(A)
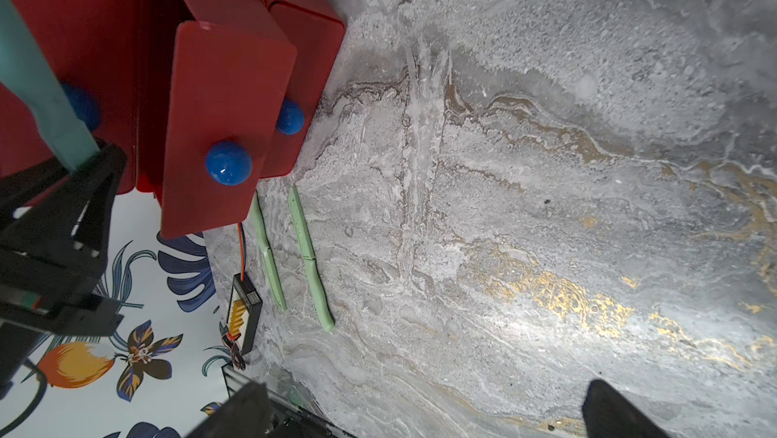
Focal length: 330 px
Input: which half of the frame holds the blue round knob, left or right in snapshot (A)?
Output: Left.
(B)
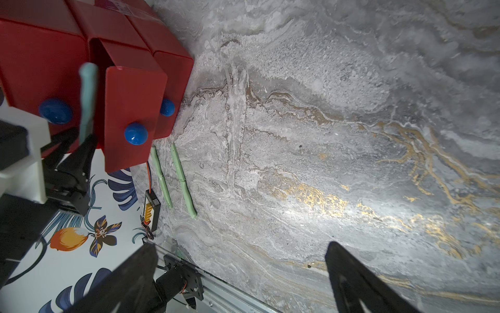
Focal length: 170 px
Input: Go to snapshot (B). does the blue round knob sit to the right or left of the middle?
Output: Left.
